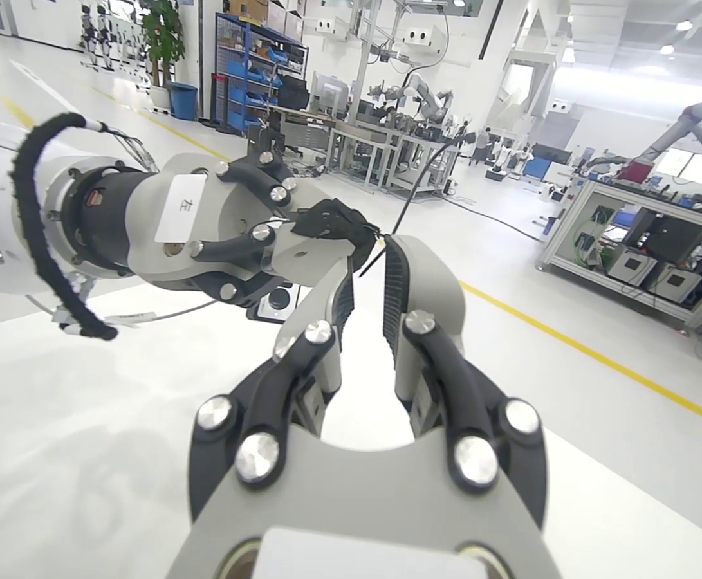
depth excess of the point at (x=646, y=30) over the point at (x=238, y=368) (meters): 3.45
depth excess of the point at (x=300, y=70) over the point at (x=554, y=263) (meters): 1.61
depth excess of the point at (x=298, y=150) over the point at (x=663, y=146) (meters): 1.85
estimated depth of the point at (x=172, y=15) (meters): 3.82
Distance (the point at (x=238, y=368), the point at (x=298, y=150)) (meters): 4.28
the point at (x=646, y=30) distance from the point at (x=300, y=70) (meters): 5.69
